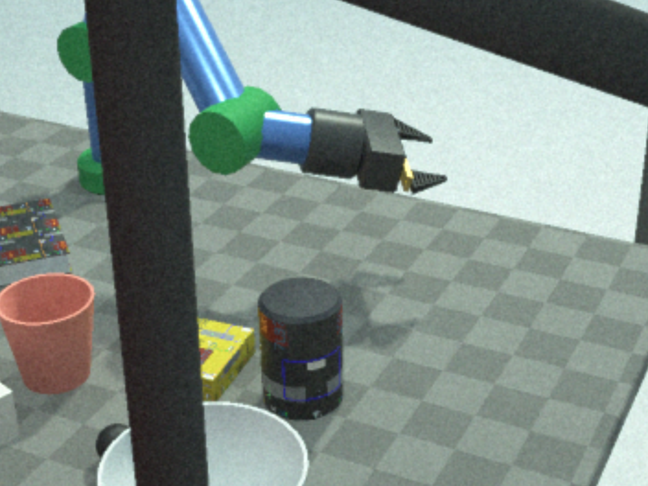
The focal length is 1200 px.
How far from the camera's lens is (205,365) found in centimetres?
110.3

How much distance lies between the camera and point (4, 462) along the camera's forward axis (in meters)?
1.034

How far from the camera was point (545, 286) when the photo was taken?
1263 millimetres

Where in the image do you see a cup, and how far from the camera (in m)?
(56,343), 1.081 m

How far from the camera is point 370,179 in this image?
3.954ft

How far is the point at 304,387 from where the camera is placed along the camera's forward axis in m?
1.051

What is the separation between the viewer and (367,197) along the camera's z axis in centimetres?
144.9

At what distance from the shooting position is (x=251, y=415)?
3.222 feet

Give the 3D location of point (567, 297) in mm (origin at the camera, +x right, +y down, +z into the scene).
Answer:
(256, 57, 1243)

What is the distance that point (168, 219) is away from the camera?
595 millimetres
